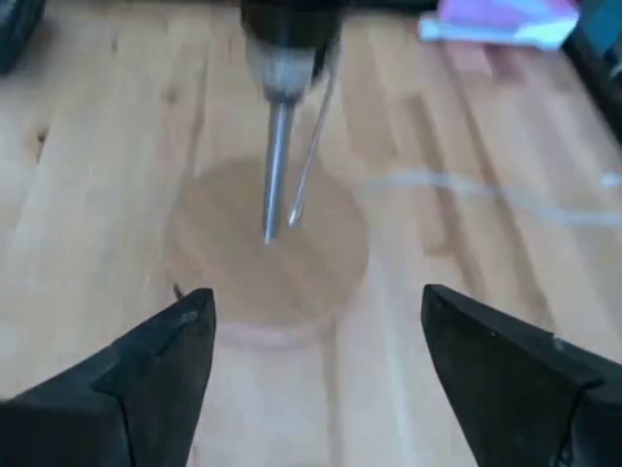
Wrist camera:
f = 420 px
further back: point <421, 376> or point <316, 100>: Point <316, 100>.
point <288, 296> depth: 26.9 cm.
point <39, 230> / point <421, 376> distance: 28.8 cm.
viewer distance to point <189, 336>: 8.0 cm.
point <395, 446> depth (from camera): 25.9 cm.
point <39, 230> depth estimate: 28.9 cm.
